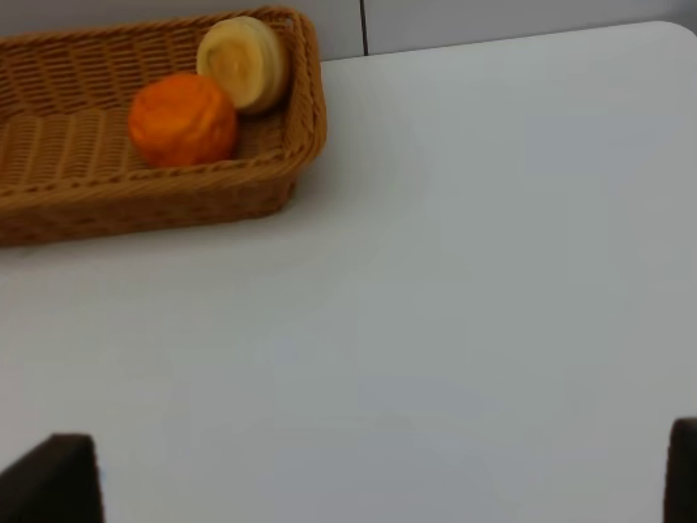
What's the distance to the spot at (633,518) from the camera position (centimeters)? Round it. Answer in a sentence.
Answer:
Its depth is about 38 centimeters.
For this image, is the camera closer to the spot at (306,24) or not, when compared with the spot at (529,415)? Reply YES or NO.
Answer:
NO
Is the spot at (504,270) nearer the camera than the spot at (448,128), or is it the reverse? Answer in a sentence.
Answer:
Pretty sure it's the spot at (504,270).
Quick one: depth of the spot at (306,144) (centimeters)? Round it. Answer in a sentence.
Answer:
It's 50 centimeters away.
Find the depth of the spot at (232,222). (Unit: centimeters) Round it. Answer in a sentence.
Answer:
The depth is 55 centimeters.
